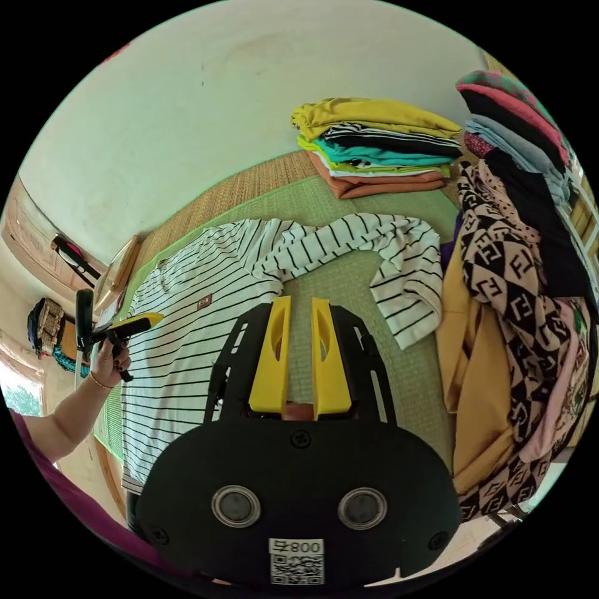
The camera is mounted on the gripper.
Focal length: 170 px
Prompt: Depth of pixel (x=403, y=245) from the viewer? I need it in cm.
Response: Roughly 21.8 centimetres.

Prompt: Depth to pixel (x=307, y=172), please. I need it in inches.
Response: Roughly 15.6 inches.

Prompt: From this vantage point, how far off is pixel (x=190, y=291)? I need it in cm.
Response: Roughly 33.3 centimetres.

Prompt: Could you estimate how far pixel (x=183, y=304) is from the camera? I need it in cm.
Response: Roughly 32.5 centimetres.

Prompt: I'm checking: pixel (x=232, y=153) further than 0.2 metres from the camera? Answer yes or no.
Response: Yes.

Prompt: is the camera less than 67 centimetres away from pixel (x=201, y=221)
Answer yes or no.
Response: Yes.

